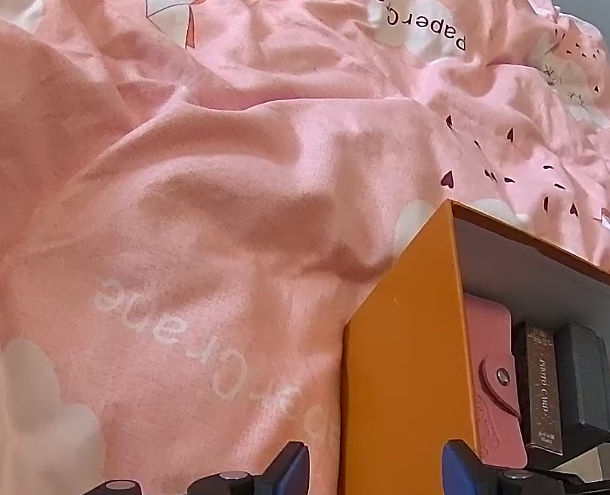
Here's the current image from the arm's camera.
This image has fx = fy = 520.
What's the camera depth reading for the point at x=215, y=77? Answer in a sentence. From the viewpoint of this photo, the point at x=215, y=77 is 13.2 inches away.
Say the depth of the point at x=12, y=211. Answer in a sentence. From where the picture was taken, the point at x=12, y=211 is about 9.2 inches away.
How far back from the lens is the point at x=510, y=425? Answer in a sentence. The z-distance from the camera to the point at x=510, y=425 is 9.2 inches.
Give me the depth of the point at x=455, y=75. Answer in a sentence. The range from the camera to the point at x=455, y=75 is 20.5 inches.
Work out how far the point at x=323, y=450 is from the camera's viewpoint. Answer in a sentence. The point at x=323, y=450 appears at a camera distance of 9.4 inches.
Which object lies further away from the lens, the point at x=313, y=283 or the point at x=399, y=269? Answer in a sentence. In this photo, of the point at x=313, y=283 and the point at x=399, y=269, the more distant one is the point at x=313, y=283.
